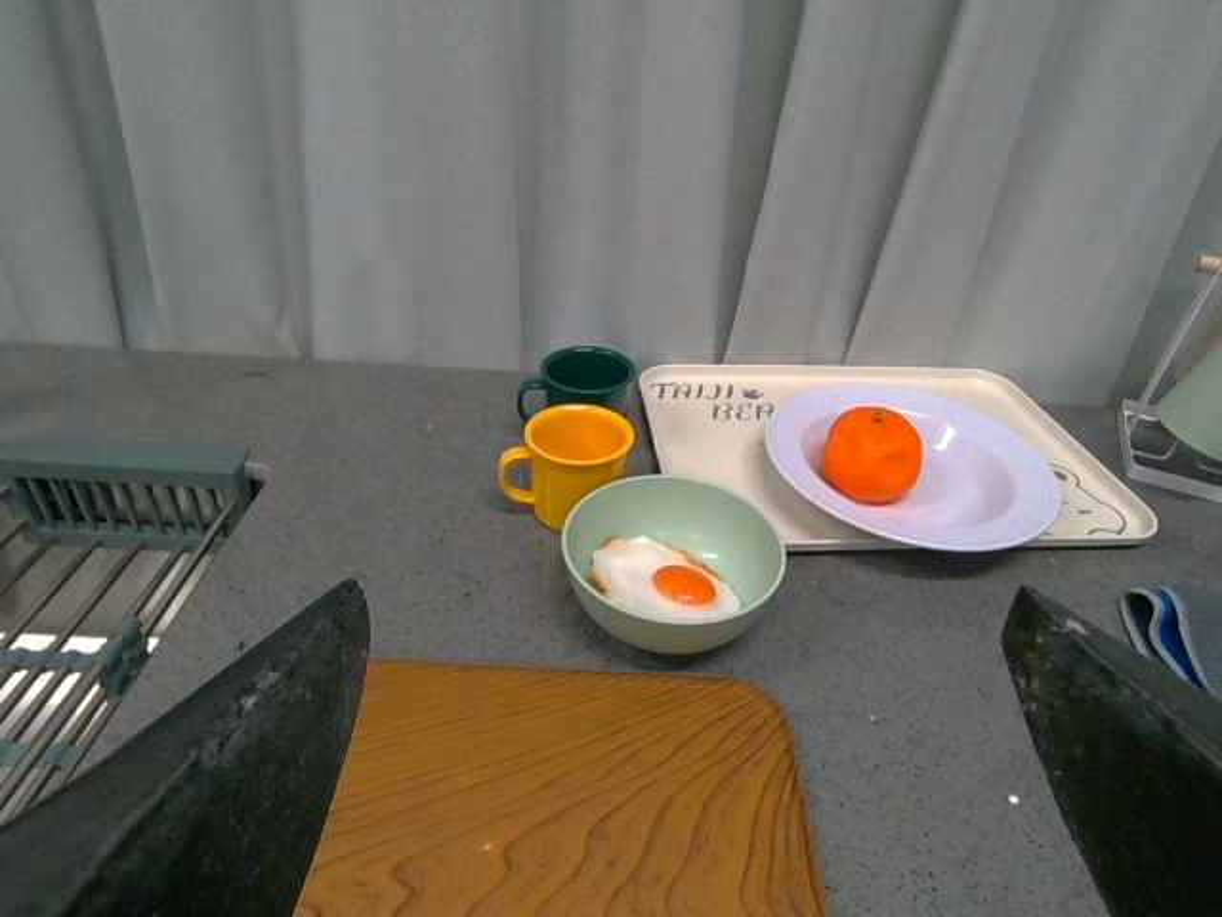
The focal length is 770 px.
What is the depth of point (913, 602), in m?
0.511
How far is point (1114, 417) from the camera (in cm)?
74.7
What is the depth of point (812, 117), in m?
0.608
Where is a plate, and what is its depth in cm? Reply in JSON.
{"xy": [986, 495], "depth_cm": 60.9}
